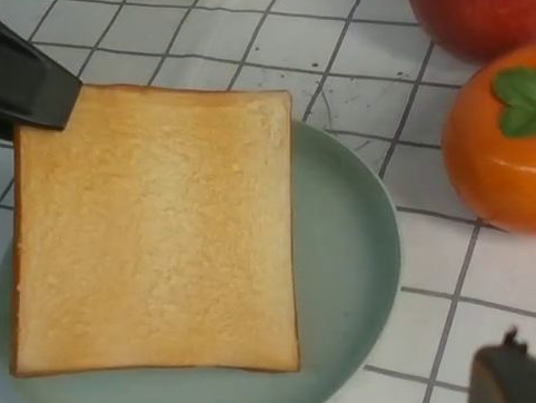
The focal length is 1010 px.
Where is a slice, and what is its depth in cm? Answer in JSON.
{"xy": [154, 261], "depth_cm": 41.8}
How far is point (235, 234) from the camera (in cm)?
42.0
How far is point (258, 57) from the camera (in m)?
0.550
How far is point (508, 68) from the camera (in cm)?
41.8
